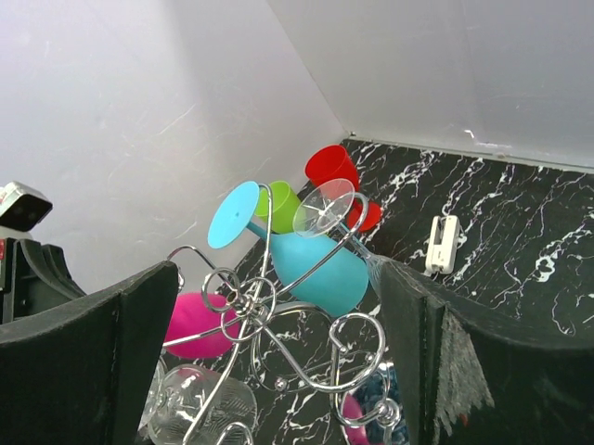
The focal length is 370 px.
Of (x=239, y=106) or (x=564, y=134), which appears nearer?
(x=564, y=134)

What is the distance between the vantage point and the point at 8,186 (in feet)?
1.177

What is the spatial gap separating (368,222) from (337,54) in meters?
0.366

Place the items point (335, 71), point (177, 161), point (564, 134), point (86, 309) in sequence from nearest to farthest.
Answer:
point (86, 309), point (564, 134), point (177, 161), point (335, 71)

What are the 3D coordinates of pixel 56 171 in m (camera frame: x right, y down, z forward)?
(-0.428, -0.097, 0.640)

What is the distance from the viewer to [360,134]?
0.942 metres

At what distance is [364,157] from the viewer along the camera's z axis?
0.876 m

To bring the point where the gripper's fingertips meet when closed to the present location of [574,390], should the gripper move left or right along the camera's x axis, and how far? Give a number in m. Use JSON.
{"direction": "right", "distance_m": 0.048}

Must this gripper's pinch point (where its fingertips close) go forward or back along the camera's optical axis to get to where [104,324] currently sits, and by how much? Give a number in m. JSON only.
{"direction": "back", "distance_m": 0.061}

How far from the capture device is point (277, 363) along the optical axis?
64.1cm

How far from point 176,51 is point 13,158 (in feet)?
1.126

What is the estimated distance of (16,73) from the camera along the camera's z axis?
574mm

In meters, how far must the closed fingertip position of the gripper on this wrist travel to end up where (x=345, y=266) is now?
0.243

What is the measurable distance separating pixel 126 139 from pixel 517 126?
702 millimetres

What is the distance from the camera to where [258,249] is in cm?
87.3

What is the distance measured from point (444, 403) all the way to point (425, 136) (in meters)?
0.769

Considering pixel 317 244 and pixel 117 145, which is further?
pixel 117 145

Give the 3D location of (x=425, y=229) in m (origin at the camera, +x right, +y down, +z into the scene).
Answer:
(0.227, 0.006, 0.647)

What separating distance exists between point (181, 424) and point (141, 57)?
63.5 cm

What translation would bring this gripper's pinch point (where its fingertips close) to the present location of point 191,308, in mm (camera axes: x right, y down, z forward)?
(-87, 57, 178)

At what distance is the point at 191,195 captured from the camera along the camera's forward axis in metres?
0.797

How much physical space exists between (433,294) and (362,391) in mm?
463

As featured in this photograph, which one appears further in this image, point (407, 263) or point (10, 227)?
point (407, 263)

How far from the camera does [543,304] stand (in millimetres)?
473

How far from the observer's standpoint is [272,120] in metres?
0.859

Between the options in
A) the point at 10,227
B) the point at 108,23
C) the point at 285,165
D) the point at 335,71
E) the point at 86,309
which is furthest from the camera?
the point at 285,165

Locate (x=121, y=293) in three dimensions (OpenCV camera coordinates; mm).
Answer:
(-49, 19, 101)
